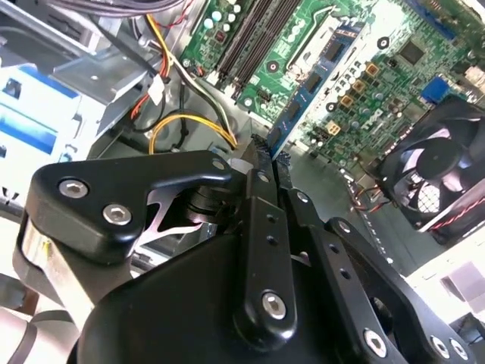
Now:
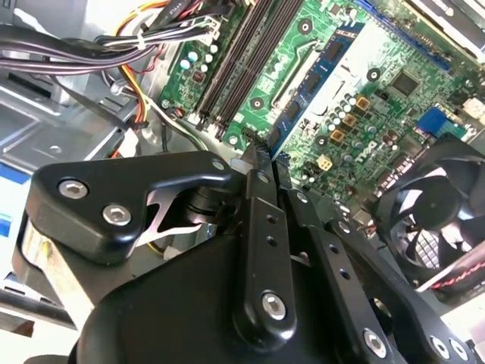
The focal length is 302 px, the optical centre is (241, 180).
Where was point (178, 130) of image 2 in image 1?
[196, 89]
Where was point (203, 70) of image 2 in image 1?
[225, 29]
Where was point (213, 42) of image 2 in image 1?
[236, 2]
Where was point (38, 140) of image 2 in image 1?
[80, 69]
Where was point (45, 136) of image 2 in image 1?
[86, 68]
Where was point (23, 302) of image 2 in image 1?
hidden
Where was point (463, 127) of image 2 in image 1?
[464, 94]
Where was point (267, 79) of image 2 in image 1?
[284, 42]
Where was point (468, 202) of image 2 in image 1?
[468, 153]
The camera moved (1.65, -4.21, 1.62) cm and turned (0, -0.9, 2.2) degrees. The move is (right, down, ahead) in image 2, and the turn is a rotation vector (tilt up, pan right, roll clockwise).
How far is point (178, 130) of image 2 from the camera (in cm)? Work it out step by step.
In image 1: (196, 89)
Lens distortion: small
Without the rotation = (196, 89) rotated by (0, 0.9, -2.2) degrees = (197, 91)
Shift in y = 91 - 130 = -39 px
Pixels from centre = 91 - 180 = -89 px
Depth = (focal length · move down - pixels from centre · move ahead) / shift = (302 · (-4.21) - (-89) · 1.62) / (-39) = (-1271.42 - (-144.18)) / (-39) = -1127.24 / (-39) = 28.9 cm
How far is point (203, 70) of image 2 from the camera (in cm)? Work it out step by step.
In image 1: (225, 29)
Lens distortion: small
Without the rotation = (225, 29) rotated by (0, 0.9, -2.2) degrees = (224, 30)
Shift in y = 30 - 70 = -40 px
Pixels from centre = 30 - 180 = -150 px
Depth = (focal length · move down - pixels from centre · move ahead) / shift = (302 · (-4.21) - (-150) · 1.62) / (-40) = (-1271.42 - (-243)) / (-40) = -1028.42 / (-40) = 25.7 cm
